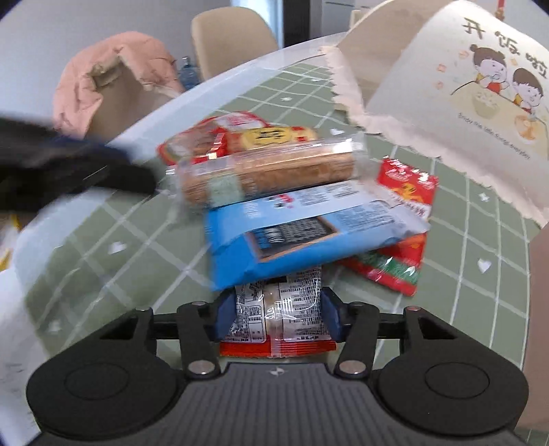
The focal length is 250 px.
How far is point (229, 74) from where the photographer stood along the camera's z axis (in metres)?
0.420

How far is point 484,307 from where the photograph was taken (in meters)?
0.151

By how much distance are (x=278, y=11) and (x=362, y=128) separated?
10.224 ft

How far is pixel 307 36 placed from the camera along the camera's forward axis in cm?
292.9

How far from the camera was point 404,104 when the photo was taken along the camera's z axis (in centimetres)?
27.0

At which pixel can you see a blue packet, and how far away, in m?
(309,240), 0.150 m

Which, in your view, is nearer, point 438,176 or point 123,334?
point 123,334

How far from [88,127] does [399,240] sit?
93.0 centimetres

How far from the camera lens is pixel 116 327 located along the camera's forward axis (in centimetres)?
6.9

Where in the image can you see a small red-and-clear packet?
(277, 309)

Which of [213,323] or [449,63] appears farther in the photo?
[449,63]

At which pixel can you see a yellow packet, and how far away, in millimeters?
[271,135], 238 millimeters

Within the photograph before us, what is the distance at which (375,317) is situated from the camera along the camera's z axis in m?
0.081

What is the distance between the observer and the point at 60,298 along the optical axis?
16.7 cm

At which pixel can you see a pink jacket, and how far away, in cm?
(132,44), 61.2 cm

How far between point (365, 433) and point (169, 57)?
112.7 cm

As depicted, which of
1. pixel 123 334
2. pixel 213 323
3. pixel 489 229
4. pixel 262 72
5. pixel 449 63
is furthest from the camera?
pixel 262 72

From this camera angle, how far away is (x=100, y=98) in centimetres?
61.8

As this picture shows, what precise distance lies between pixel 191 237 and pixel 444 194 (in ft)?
0.810

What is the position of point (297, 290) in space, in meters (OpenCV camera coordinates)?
(0.012, 0.032, 0.137)

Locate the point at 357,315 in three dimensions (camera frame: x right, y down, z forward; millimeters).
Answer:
(30, 31, 89)
